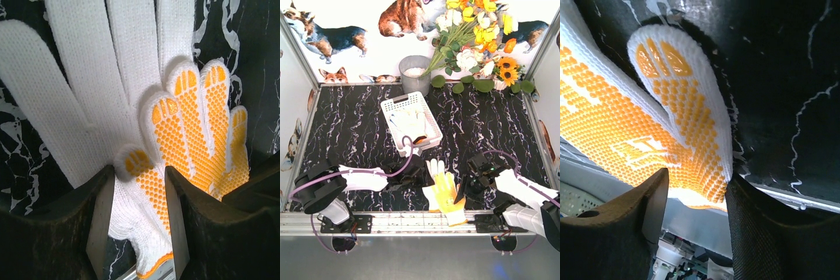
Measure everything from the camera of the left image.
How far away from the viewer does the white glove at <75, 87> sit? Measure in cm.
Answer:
approximately 12.3cm
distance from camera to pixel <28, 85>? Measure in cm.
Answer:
approximately 10.7cm
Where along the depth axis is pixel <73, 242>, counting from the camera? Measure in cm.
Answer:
approximately 6.1cm
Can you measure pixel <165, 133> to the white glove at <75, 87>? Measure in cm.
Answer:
approximately 6.5cm
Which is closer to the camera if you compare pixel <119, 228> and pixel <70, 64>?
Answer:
pixel <70, 64>
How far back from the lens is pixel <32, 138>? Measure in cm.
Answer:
approximately 11.9cm
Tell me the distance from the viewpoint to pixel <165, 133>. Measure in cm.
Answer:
approximately 15.3cm
